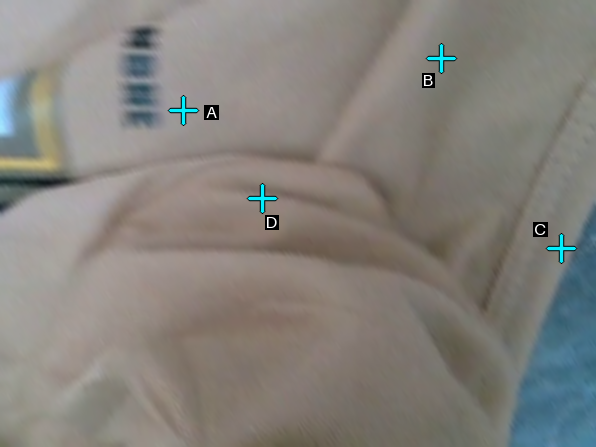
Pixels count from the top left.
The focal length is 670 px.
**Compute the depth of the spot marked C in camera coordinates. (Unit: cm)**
approximately 15.3 centimeters

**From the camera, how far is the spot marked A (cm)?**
approximately 15.2 centimeters

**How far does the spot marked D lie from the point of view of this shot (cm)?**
approximately 13.9 centimeters

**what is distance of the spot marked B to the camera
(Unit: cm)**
approximately 14.5 centimeters

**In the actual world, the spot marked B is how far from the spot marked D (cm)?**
approximately 4.8 centimeters

